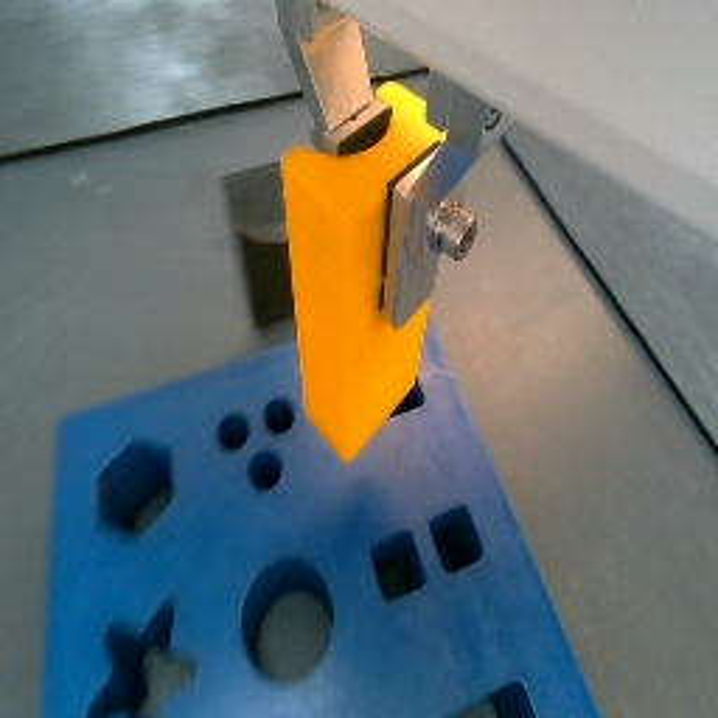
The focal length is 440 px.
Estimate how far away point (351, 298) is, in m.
0.133
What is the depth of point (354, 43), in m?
0.121
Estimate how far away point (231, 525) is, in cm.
22.4
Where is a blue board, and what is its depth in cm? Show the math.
Position in the image: (183, 509)
Endpoints: (54, 527), (517, 527)
Apparent size = 517 - 54 = 463 px
Actual size ≈ 23.7 cm
Distance from the camera = focal length × actual size / apparent size = 440 × 23.7 / 463 = 22.5 cm
